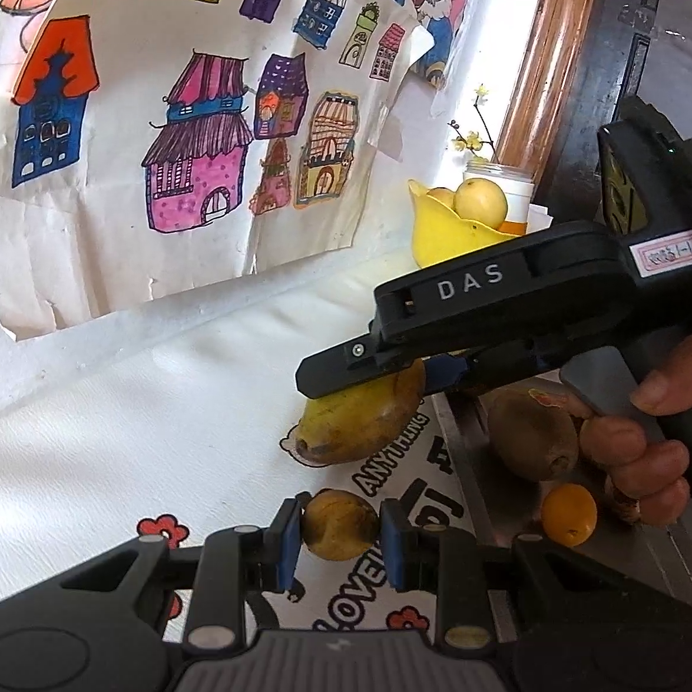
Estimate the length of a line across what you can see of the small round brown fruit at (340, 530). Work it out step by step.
Real size: about 2.4 cm
Edge pixels: (340, 490), (340, 560)
Apparent size = 560 - 490 = 70 px
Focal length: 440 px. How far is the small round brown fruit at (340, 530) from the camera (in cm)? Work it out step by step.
Depth = focal length * real size / apparent size = 440 * 2.4 / 70 = 15.1 cm
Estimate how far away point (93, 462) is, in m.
0.18
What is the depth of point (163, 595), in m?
0.08
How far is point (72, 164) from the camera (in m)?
0.16
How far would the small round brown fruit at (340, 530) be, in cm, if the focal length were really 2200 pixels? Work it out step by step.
Depth = focal length * real size / apparent size = 2200 * 2.4 / 70 = 75.4 cm
